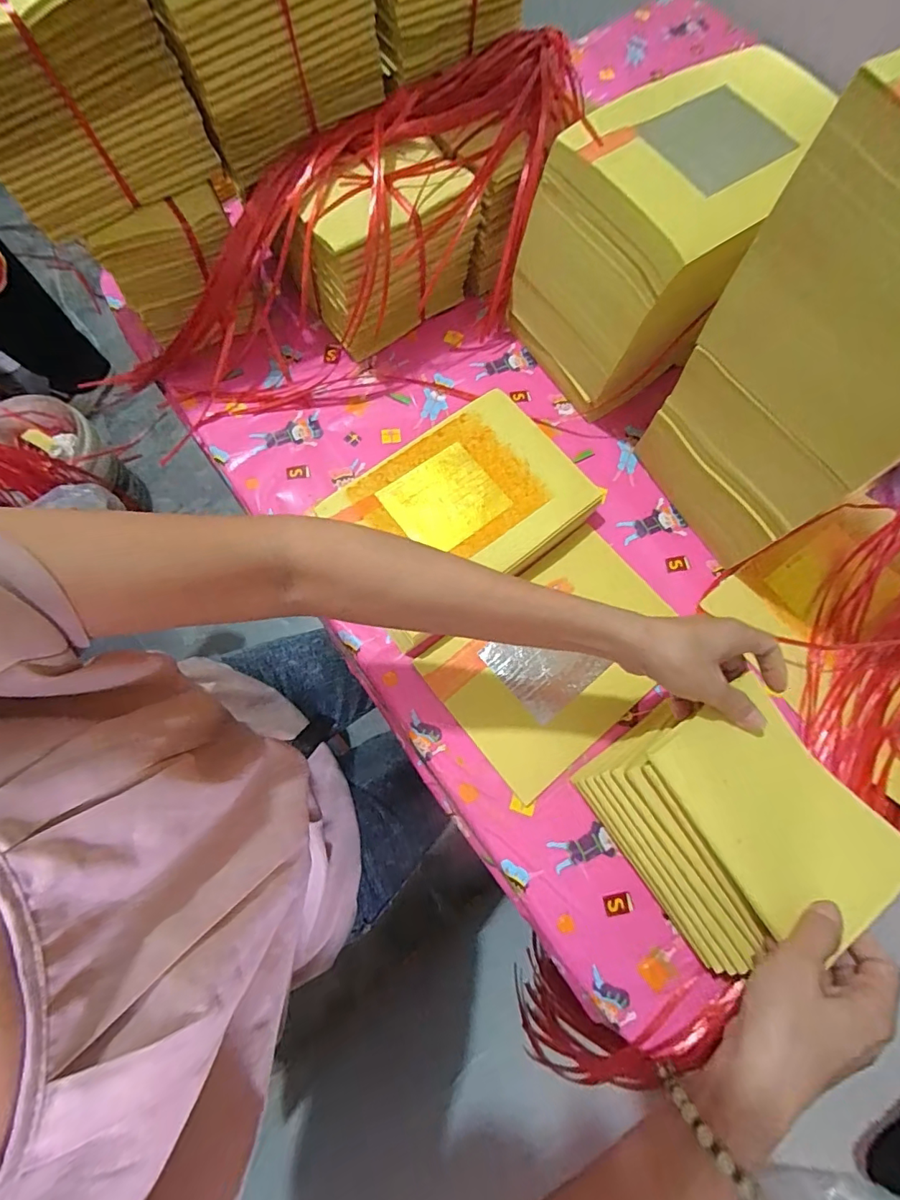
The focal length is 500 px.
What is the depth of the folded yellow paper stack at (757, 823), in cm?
37.9
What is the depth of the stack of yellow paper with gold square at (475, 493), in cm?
49.2
